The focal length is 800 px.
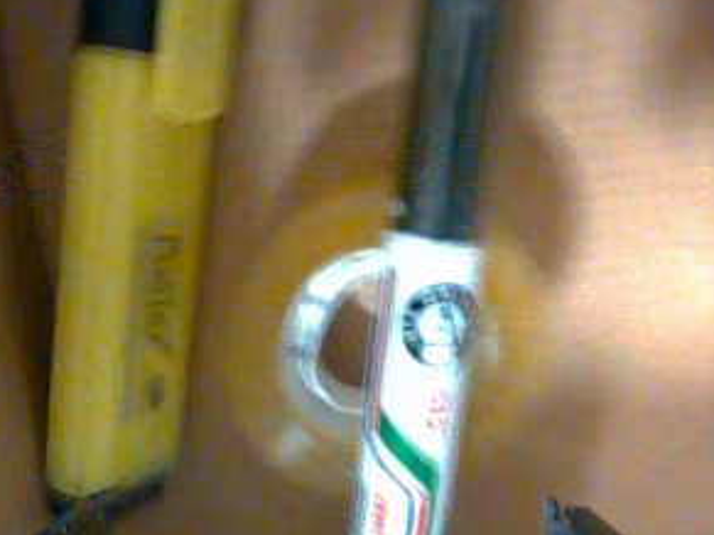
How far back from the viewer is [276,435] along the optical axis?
0.16 metres

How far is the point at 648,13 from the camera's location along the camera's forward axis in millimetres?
142

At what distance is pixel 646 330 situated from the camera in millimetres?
156

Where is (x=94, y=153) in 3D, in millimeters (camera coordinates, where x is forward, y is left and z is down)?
(130, 43, -19)

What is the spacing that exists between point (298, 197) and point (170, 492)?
0.223ft

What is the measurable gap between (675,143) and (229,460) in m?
0.11

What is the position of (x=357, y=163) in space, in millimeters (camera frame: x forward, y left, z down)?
(148, 0, -19)

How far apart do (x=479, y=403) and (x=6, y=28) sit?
114 millimetres

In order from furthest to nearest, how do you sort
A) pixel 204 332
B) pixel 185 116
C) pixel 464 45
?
pixel 204 332 > pixel 185 116 > pixel 464 45

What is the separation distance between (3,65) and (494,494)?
0.13m

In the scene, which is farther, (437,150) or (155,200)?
(155,200)

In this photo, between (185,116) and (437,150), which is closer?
(437,150)

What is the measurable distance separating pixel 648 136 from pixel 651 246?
0.069ft

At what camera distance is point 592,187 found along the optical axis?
0.15 metres

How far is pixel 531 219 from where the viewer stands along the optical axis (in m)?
0.15

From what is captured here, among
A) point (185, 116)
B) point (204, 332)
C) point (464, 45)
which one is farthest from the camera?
point (204, 332)

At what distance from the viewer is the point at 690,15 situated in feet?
0.47

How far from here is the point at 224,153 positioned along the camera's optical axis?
0.15 metres

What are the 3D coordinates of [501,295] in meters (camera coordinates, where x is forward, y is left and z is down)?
(0.155, -0.028, 0.005)

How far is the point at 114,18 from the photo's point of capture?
0.12 metres

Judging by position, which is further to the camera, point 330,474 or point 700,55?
point 330,474

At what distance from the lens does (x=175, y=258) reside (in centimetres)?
14.2

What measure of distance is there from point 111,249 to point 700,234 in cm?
10.8
